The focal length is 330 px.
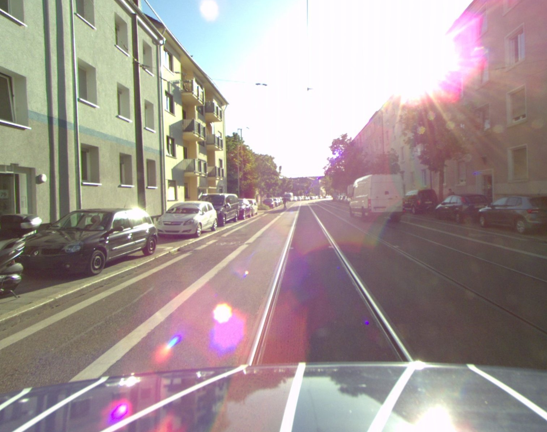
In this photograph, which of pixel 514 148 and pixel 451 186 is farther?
pixel 451 186

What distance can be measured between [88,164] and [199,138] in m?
11.7

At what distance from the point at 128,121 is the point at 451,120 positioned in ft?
59.1

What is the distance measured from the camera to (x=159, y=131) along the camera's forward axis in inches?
750

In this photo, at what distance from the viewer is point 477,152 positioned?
68.4ft

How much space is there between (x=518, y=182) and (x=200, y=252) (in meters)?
16.9

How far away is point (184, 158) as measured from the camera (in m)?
23.2

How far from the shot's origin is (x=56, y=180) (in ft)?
37.4

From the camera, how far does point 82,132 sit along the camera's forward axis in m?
12.7

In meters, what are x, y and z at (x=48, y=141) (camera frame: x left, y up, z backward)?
(7.15, 2.42, -11.13)

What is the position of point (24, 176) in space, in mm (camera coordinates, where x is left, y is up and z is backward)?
(7345, 1212, -10464)

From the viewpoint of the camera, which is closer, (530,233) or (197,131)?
(530,233)

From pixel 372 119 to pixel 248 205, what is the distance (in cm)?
3518

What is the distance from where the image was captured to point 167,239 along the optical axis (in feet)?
47.0

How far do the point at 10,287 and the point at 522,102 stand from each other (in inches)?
855

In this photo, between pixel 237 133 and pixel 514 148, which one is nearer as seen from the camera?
pixel 514 148

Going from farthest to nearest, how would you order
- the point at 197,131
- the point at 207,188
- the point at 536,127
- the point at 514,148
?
the point at 207,188
the point at 197,131
the point at 514,148
the point at 536,127

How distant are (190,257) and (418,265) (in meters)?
6.61

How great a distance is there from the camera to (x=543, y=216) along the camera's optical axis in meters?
10.7

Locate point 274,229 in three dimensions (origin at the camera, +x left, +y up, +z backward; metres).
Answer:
(-0.10, -0.66, -17.30)

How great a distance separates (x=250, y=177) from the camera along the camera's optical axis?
50.7 meters

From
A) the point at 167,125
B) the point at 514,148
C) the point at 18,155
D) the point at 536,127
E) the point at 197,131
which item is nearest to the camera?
the point at 18,155

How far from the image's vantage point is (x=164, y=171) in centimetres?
1942
